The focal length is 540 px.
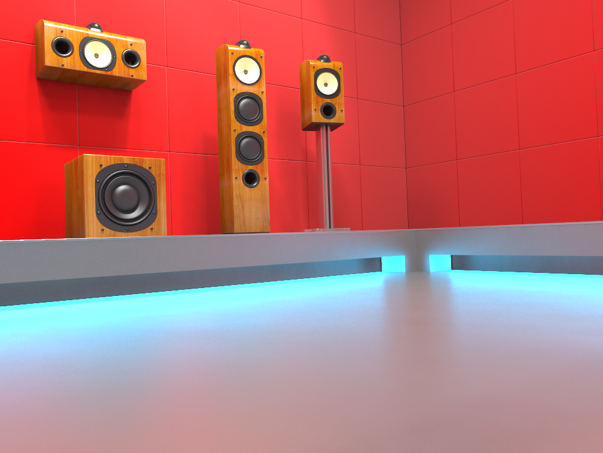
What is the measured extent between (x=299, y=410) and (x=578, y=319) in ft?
3.02

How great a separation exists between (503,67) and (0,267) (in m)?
3.19

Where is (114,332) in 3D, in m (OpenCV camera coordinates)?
(-0.48, 0.27, 1.38)

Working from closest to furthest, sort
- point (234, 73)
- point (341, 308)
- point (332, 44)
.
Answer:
point (341, 308) → point (234, 73) → point (332, 44)

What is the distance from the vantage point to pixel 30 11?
2730mm

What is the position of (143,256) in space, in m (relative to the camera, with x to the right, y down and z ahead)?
(-0.65, 0.12, 2.22)

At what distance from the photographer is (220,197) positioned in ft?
9.81

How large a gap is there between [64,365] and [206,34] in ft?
8.88

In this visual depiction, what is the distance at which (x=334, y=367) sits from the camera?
3.05ft

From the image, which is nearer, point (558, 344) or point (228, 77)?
point (558, 344)

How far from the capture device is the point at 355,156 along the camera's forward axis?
4.00 meters

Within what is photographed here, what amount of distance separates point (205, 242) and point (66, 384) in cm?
152

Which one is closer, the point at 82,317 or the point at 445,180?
the point at 82,317

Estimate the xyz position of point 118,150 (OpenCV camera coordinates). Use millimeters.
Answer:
(-1007, -421, 2968)

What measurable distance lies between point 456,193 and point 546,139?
76 cm

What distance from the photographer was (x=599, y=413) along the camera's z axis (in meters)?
0.66

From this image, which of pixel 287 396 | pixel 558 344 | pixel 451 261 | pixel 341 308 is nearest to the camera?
pixel 287 396

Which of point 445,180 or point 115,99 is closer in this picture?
point 115,99

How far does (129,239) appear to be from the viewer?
7.18 ft

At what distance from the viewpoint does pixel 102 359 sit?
1.06m

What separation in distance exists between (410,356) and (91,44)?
2393 mm

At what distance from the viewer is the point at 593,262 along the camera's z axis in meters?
2.56

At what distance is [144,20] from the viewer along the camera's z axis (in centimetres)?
308
